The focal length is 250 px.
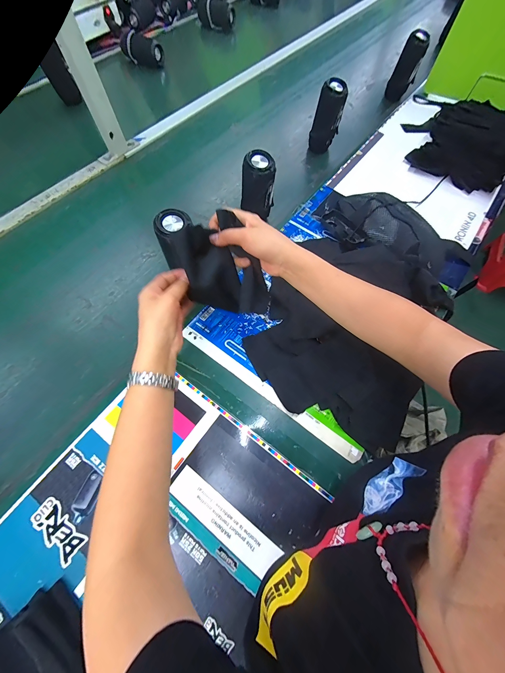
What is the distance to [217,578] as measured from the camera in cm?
33.1

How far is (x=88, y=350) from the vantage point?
47.7 centimetres

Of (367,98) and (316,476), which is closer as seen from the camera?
(316,476)

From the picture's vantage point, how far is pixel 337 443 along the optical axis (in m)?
0.401

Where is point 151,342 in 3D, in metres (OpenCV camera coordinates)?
(-0.121, 0.007, 0.303)

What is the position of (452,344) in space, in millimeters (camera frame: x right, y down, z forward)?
(238, 9, 303)

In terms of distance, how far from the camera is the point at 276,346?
0.463 metres

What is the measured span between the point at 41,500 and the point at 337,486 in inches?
16.91

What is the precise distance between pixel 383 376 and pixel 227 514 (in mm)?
322

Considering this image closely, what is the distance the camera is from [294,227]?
594mm

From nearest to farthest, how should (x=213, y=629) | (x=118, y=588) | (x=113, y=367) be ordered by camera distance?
(x=118, y=588) < (x=213, y=629) < (x=113, y=367)

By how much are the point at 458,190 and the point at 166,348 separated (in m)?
0.821

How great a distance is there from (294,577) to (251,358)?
29.7 centimetres

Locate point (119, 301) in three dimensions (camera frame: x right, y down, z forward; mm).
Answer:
(-270, -72, 514)

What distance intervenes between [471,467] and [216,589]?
39.6cm

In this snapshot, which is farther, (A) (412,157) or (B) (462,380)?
(A) (412,157)

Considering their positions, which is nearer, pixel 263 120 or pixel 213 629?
pixel 213 629

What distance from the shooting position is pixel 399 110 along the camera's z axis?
0.772 metres

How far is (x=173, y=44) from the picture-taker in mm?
1092

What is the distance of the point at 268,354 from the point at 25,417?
0.422 m

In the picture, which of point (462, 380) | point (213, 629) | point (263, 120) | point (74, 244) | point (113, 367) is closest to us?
point (462, 380)

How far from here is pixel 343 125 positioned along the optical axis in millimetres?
745

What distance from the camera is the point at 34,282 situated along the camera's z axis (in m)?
0.522
